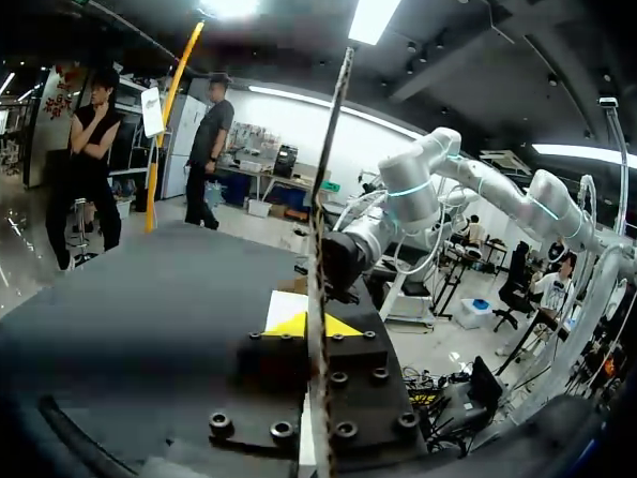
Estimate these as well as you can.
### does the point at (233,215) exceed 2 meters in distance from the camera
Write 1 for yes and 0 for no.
1

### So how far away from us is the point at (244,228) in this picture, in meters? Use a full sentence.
From where the picture was taken, the point at (244,228) is about 3.23 meters away.

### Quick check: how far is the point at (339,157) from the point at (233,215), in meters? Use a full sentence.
The point at (233,215) lies at a distance from the point at (339,157) of about 2.58 meters.

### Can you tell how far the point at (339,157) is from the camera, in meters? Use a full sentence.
From the viewpoint of this photo, the point at (339,157) is 4.70 meters away.

